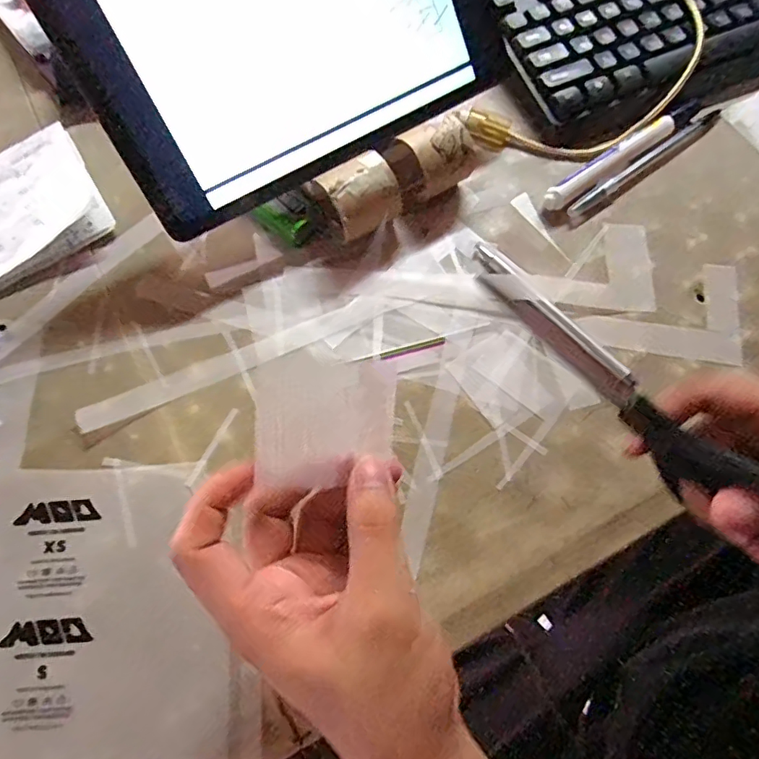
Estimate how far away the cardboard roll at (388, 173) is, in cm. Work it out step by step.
Edge pixels: (317, 221), (472, 136)
Real span across the line of sight ≈ 11.5 cm
Span in the image = √((472 - 317)² + (221 - 136)²) = 177 px
Focal length ≈ 520 px
Distance from the camera = focal length · real span / span in the image = 520 · 11.5 / 177 = 33.8 cm
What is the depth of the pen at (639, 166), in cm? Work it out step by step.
Edge pixels: (568, 218), (720, 116)
Real span across the line of sight ≈ 12.8 cm
Span in the image = √((720 - 568)² + (218 - 116)²) = 183 px
Distance from the camera = focal length · real span / span in the image = 520 · 12.8 / 183 = 36.4 cm
